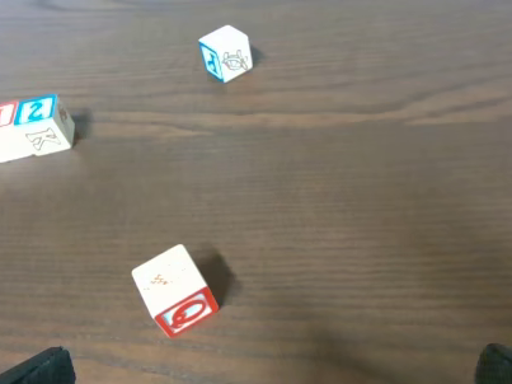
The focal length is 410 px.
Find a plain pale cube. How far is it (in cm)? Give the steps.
Pixel: (226, 43)
Endpoints: (215, 31), (237, 75)
Size in pixels = sqrt((237 - 215)^2 + (75 - 31)^2) = 49 px
Physical size ≈ 3.8 cm
Depth = focal length * physical size / size in pixels = 410 * 3.8 / 49 = 31.8 cm
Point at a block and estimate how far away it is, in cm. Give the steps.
Pixel: (173, 288)
Endpoints: (155, 258), (193, 324)
Size in pixels = sqrt((193 - 155)^2 + (324 - 258)^2) = 76 px
Physical size ≈ 3.9 cm
Depth = focal length * physical size / size in pixels = 410 * 3.9 / 76 = 21.0 cm
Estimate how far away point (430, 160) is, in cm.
26.7
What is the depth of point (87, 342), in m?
0.220
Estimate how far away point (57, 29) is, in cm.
43.1
